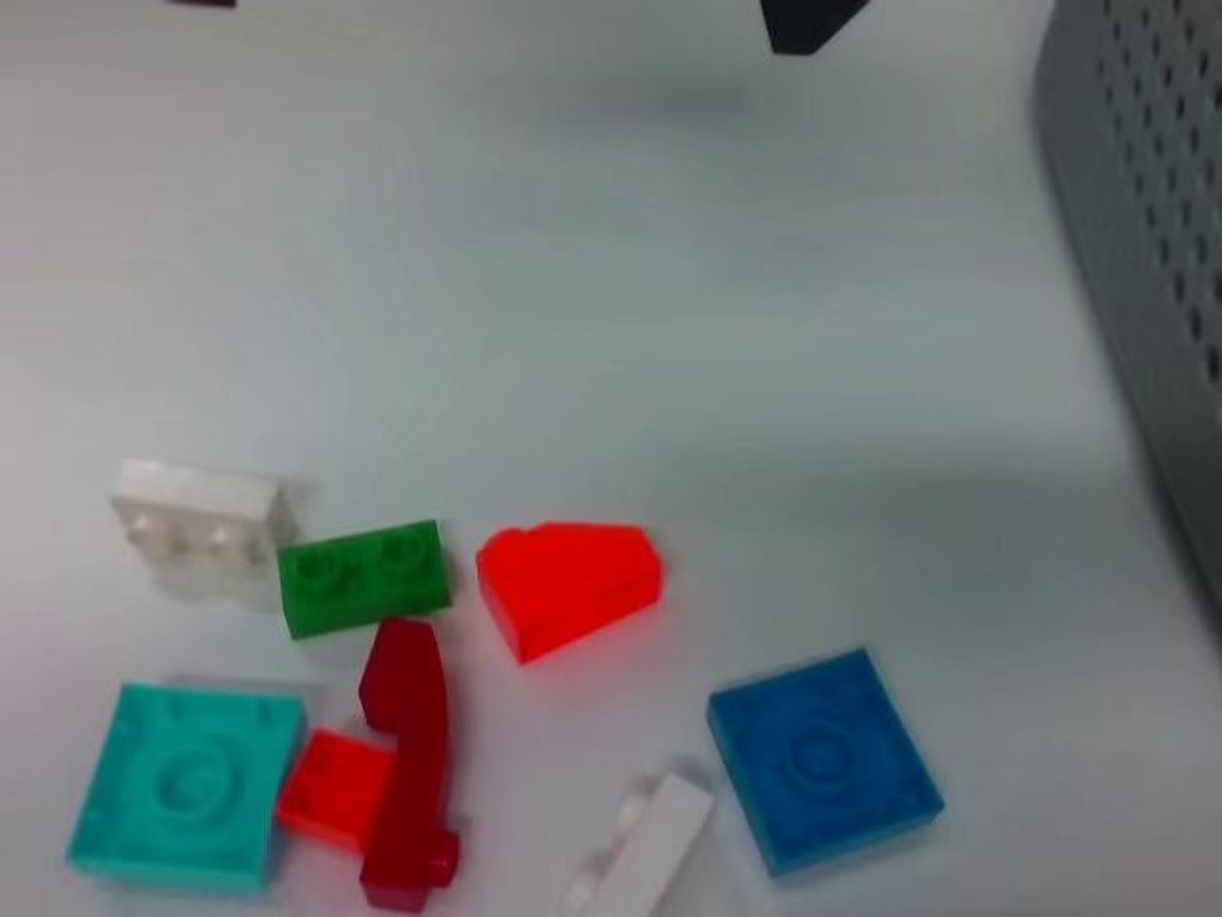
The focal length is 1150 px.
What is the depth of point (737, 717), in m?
0.206
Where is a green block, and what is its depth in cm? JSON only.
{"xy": [354, 581], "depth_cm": 22.0}
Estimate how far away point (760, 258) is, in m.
0.287
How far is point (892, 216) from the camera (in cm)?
29.7
